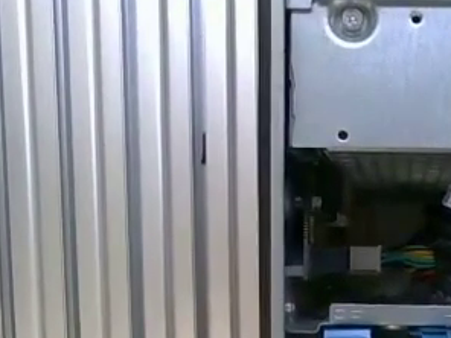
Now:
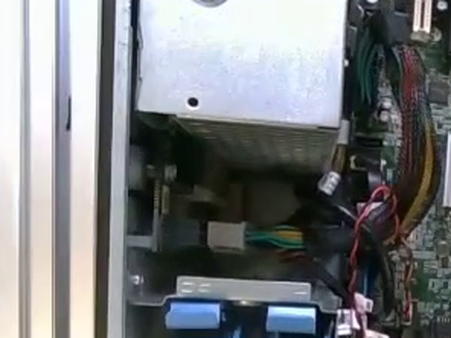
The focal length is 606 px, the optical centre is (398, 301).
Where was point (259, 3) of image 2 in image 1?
[403, 34]
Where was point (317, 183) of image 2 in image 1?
[442, 200]
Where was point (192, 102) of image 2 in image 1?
[342, 135]
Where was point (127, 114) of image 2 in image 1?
[282, 152]
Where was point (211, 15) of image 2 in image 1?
[356, 50]
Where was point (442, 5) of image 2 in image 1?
out of view
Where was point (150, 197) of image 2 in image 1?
[299, 227]
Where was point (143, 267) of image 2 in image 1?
[292, 294]
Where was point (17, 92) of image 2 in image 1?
[159, 132]
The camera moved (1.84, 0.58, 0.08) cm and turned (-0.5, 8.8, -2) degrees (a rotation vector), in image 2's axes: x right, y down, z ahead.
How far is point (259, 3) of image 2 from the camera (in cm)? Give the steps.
Same point in image 1: (403, 34)
Lens distortion: small
Corrected for the turn = (403, 34) rotated by (0.5, -8.8, 2) degrees = (319, 24)
Disparity in x = 319 - 259 = 60 px
Pixels from centre = 319 - 398 = -79 px
Depth = (focal length * move right - pixels from centre * move ahead) / disparity = (606 * 1.84 - (-79) * 0.08) / 60 = (1115.04 - (-6.32)) / 60 = 1121.36 / 60 = 18.7 cm
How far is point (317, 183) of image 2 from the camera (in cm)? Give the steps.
Same point in image 1: (442, 200)
Lens distortion: small
Corrected for the turn = (442, 200) rotated by (0.5, -8.8, 2) degrees = (352, 194)
Disparity in x = 352 - 317 = 35 px
Pixels from centre = 352 - 398 = -46 px
Depth = (focal length * move right - pixels from centre * move ahead) / disparity = (606 * 1.84 - (-46) * 0.08) / 35 = (1115.04 - (-3.68)) / 35 = 1118.72 / 35 = 32.0 cm
